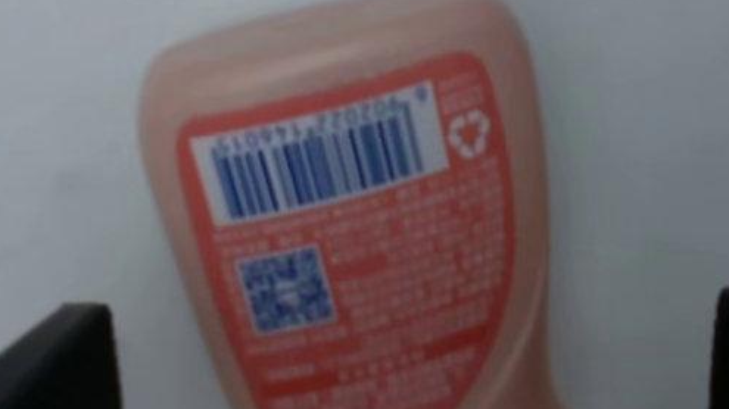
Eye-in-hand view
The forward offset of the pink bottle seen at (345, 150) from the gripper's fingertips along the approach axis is 0.009 m.
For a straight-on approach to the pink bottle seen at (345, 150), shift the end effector 0.010 m left and 0.025 m up.
